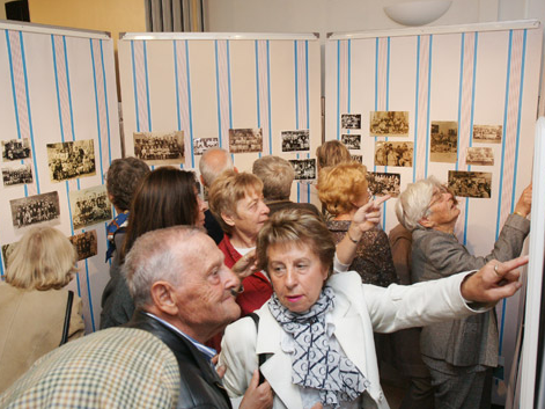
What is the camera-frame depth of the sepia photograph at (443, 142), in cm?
411.7
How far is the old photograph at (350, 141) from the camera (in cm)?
450.0
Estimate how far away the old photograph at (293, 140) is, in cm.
469.3
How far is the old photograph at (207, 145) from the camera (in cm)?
446.5
